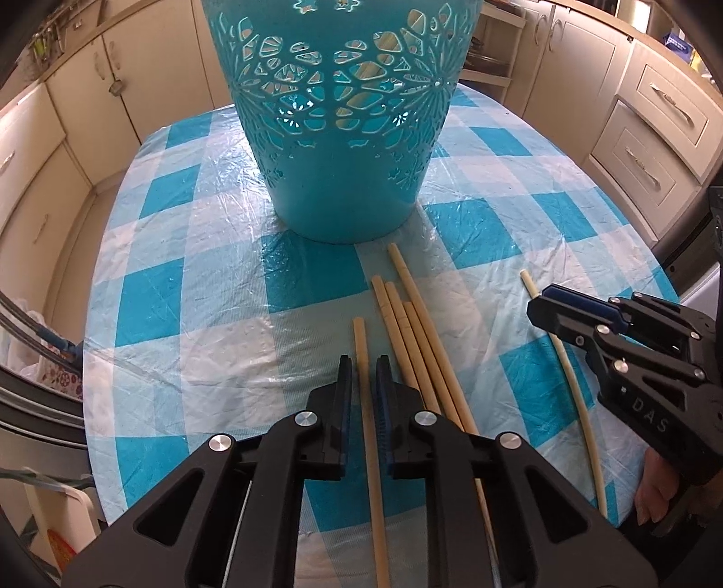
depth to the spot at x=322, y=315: 0.143 m
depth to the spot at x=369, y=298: 0.149 m
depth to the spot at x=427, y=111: 0.098 m
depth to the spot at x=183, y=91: 0.673 m
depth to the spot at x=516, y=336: 0.138 m
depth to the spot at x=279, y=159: 0.115 m
